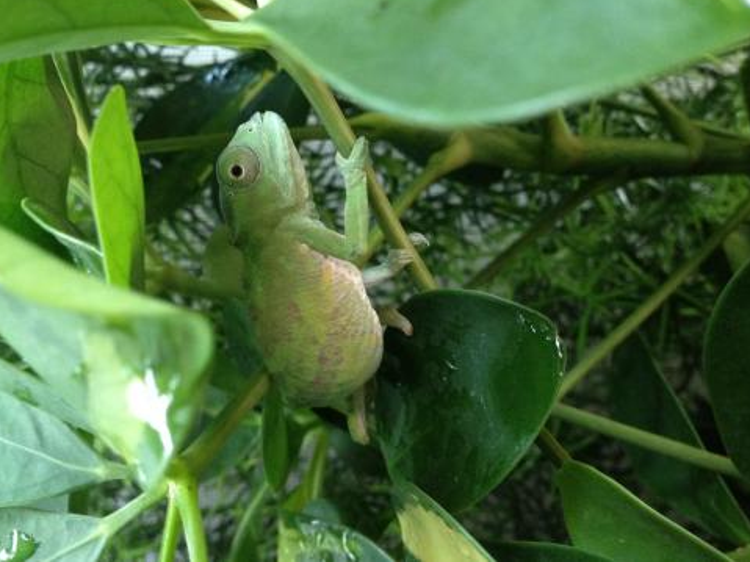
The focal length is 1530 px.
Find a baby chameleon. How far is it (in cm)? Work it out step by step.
Pixel: (304, 270)
Opposite edges: (257, 116), (357, 439)
Apparent size = sqrt((357 - 257)^2 + (439 - 116)^2) = 338 px
Real size ≈ 7.0 cm
Depth = focal length * real size / apparent size = 1530 * 7.0 / 338 = 31.7 cm
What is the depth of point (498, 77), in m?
0.18
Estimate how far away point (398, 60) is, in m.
0.19
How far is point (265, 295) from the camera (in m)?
0.32
